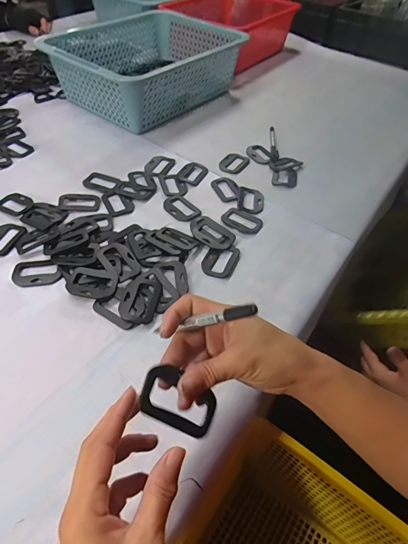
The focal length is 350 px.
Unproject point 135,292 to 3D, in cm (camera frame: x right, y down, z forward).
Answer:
(-8.3, 2.5, 42.6)

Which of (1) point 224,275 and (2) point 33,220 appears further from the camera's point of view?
(2) point 33,220

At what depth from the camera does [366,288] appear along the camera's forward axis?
70.6 cm

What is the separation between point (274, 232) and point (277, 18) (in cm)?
83.9

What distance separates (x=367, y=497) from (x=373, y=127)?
102.5 centimetres

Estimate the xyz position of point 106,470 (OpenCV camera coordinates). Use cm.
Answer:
(-6.1, 12.5, 21.9)

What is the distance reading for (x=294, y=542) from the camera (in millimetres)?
412

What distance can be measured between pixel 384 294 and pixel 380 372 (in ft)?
0.79

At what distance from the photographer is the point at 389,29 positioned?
942mm

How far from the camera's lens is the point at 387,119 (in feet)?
3.30

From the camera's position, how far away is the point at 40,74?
0.81 metres

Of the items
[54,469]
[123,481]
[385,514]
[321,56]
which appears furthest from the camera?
[321,56]

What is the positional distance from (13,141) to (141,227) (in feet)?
1.14

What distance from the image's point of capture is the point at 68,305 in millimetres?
424

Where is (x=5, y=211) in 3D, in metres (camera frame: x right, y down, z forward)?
(-0.300, -0.092, 0.527)

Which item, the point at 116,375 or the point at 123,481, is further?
the point at 116,375

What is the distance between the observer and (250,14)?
3.532ft

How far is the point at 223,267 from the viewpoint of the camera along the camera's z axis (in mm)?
470

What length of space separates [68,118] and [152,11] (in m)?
0.39

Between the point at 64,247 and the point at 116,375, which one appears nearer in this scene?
the point at 116,375

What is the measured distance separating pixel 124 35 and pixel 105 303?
0.83 meters

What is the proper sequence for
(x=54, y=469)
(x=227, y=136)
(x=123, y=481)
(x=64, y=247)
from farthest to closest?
(x=227, y=136) → (x=64, y=247) → (x=54, y=469) → (x=123, y=481)

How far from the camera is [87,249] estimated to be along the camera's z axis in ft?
1.55
